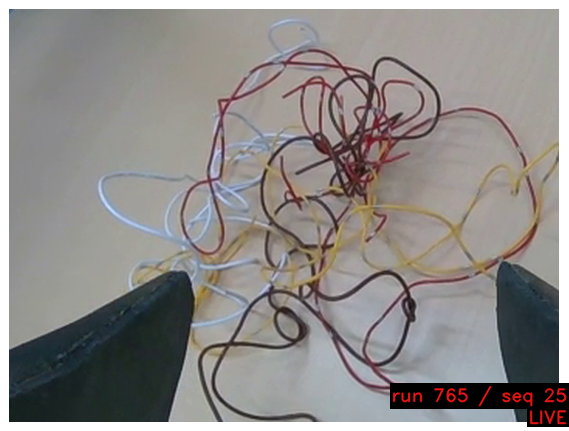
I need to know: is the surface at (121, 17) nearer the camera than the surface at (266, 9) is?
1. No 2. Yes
1. No
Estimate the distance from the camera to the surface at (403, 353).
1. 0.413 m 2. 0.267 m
2. 0.267 m
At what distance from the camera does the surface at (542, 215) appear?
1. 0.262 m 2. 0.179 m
1. 0.262 m
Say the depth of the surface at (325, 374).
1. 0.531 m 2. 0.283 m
2. 0.283 m
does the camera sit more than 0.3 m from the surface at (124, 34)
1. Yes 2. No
1. Yes
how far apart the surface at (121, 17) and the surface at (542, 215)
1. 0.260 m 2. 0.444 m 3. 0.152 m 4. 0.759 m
2. 0.444 m
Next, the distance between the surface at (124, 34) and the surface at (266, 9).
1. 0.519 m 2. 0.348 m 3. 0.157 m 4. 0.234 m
3. 0.157 m
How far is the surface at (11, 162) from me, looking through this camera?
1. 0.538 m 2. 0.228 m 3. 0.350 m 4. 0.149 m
1. 0.538 m
